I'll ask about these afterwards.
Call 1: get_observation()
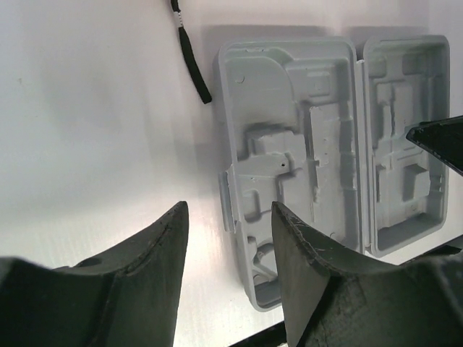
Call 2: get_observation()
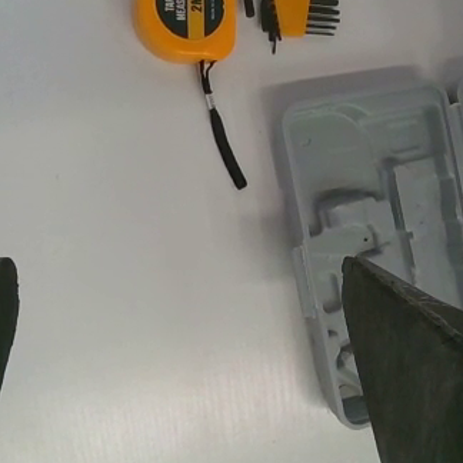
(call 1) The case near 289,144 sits 22.9 cm from the camera.
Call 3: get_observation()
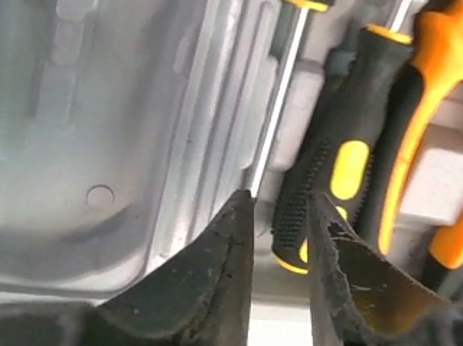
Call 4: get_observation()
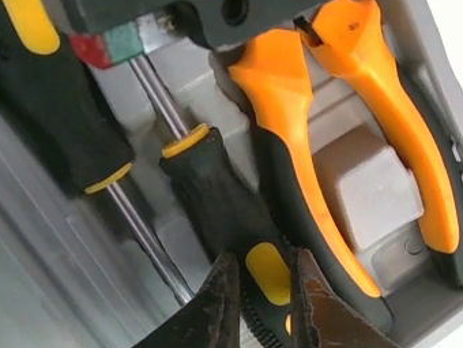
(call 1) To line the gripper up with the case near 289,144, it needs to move 4.8 cm right.
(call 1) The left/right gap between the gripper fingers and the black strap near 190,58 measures 2.7 cm left.
